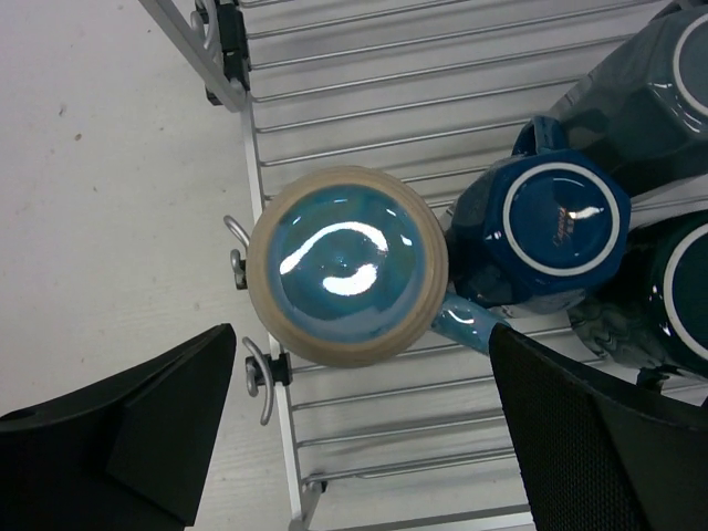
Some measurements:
> Horizontally in the image, which side of the dark blue mug seen at (553,227) is the gripper on?
left
> To get the dark blue mug seen at (553,227) over to the light blue mug seen at (345,267), would it have to go right or left in the image?
left
> which way does the dark teal mugs seen at (653,90) need to move to get to the light blue mug seen at (345,267)? left or right?
left
> which way does the dark blue mug seen at (553,227) move in the image to get to the dark teal mugs seen at (653,90), up or down?
up
> Within the camera frame, is the dark teal mugs seen at (653,90) situated up or down from the light blue mug seen at (345,267)?
up
